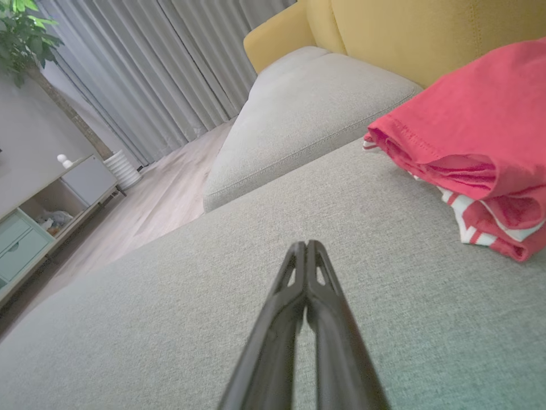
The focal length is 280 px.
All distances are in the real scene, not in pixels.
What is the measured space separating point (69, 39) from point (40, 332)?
4.03 m

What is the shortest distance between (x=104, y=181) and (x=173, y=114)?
1.30 meters

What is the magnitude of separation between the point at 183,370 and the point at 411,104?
0.26 metres

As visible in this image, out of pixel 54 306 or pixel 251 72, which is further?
pixel 251 72

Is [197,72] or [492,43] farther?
[197,72]

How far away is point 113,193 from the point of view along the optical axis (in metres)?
3.26

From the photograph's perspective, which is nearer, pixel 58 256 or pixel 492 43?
pixel 492 43

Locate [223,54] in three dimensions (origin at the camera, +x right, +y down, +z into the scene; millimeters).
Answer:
(-552, -1698, 3365)

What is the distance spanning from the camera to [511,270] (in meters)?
0.13

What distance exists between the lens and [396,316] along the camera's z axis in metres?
0.14

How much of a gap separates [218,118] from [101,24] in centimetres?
149.8

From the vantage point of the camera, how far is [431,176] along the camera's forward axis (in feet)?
0.58

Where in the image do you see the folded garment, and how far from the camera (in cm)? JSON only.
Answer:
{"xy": [513, 114], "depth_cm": 14.8}

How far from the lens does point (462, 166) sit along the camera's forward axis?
0.15m

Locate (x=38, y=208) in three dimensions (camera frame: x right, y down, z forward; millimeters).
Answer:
(-1952, 31, 2498)

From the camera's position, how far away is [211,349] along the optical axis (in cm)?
19.5

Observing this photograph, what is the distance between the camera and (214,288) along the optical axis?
0.811 feet

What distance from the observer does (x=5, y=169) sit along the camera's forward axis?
2389 millimetres
